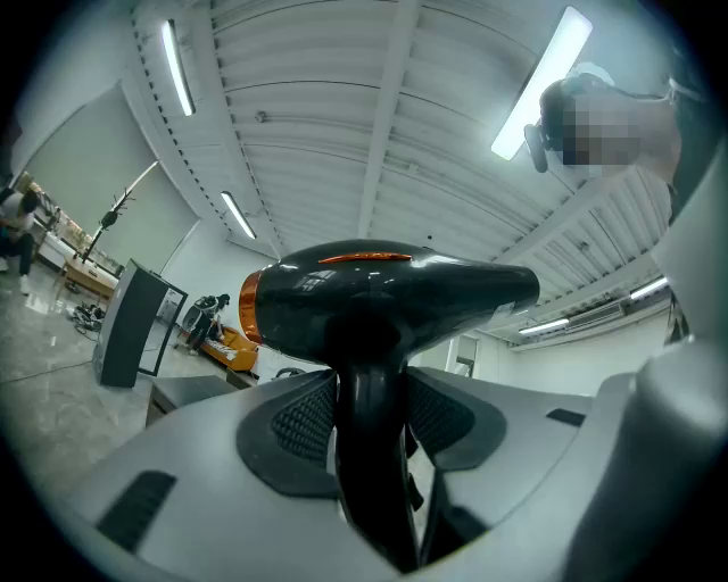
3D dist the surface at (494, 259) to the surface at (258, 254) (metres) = 4.9
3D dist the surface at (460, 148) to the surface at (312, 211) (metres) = 2.1
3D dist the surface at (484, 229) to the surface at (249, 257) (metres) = 4.8
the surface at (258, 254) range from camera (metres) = 4.0
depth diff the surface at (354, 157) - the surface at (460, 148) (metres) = 0.4
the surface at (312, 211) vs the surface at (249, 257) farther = surface at (249, 257)
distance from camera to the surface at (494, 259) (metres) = 2.0
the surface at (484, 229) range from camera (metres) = 1.7
